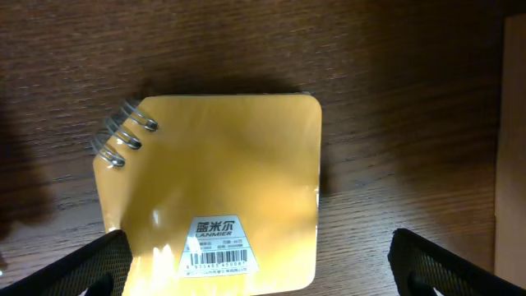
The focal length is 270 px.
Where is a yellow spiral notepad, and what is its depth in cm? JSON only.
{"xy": [213, 189], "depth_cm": 9.6}
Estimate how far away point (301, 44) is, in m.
0.103
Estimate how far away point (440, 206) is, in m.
0.124
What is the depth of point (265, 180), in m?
0.097
